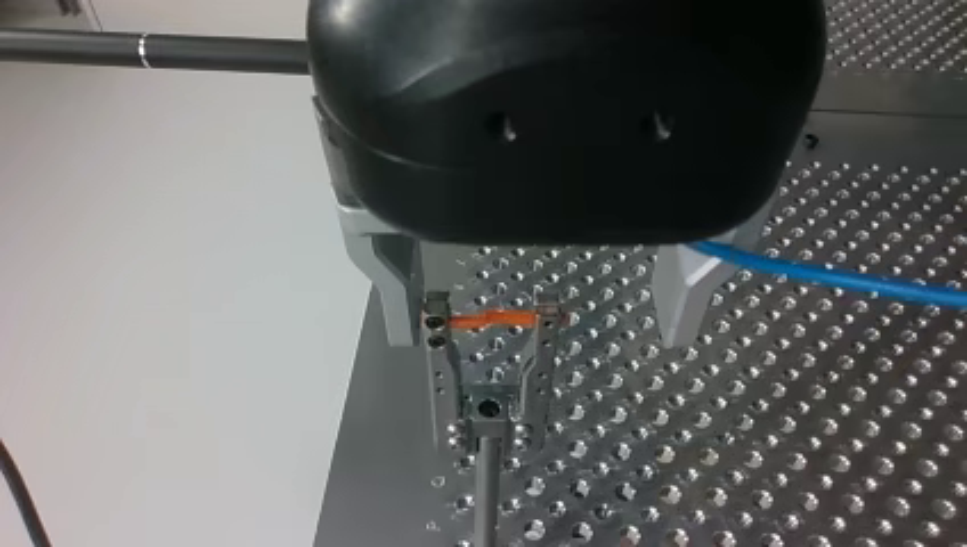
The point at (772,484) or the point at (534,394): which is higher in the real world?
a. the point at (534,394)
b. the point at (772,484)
a.
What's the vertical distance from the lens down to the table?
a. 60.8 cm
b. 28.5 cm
b.
